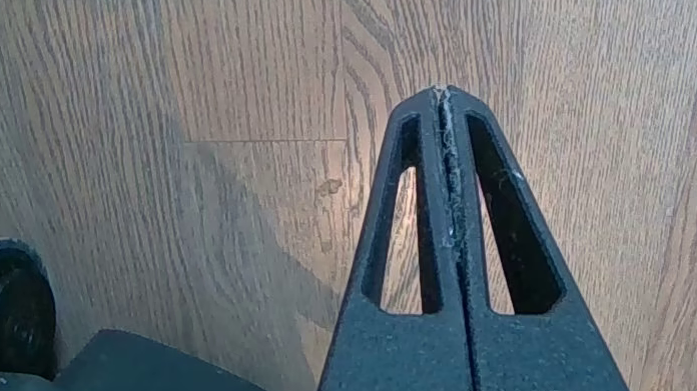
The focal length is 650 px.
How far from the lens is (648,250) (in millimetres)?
489

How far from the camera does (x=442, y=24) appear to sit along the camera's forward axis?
42.2cm

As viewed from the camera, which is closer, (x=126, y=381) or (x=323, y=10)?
(x=323, y=10)

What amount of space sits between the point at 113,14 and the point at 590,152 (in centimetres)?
34.9

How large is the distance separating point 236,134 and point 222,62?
0.181ft

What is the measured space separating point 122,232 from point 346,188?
186 millimetres

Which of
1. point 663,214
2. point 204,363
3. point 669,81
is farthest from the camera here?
point 204,363

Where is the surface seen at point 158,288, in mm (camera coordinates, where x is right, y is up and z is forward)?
(-156, -76, 553)

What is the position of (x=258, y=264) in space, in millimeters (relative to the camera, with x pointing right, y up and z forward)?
(-72, -54, 532)

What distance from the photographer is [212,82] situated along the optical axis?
0.459 m

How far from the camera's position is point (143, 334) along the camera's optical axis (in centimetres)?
57.9

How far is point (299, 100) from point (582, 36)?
0.656 feet

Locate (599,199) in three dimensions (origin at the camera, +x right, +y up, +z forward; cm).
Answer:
(18.7, -0.3, 47.3)

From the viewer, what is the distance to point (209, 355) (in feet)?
1.911

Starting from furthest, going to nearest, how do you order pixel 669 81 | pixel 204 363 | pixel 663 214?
pixel 204 363 > pixel 663 214 > pixel 669 81

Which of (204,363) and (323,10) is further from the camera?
(204,363)

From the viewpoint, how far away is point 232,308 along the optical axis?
55.6cm

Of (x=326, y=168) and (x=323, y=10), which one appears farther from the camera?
(x=326, y=168)

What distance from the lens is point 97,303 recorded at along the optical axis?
0.567 m

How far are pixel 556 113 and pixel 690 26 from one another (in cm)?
10.4

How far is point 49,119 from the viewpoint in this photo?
486 millimetres

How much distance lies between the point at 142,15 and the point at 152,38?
0.66 inches

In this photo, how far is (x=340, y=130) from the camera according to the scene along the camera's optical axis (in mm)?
467
